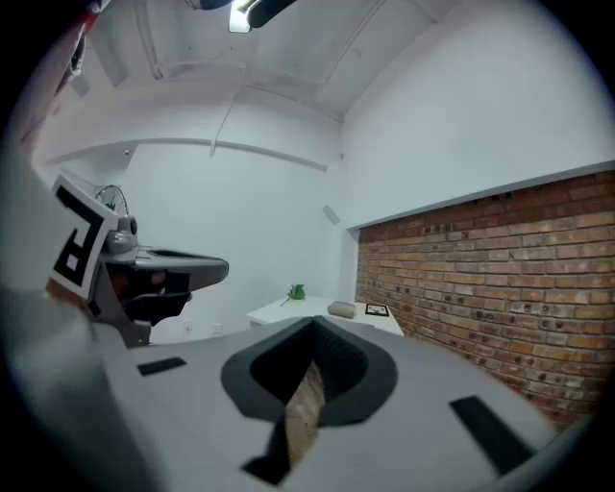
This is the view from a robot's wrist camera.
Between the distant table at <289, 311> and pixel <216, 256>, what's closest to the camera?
The distant table at <289, 311>.
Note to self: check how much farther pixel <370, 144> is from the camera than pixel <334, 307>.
Around 36.9 cm.
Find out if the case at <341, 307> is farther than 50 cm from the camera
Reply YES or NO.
YES.
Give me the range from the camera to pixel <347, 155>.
Around 155.8 cm.
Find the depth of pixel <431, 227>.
Around 77.1 cm.
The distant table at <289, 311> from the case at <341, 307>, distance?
Around 31.4 cm.
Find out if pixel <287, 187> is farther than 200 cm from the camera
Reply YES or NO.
NO.
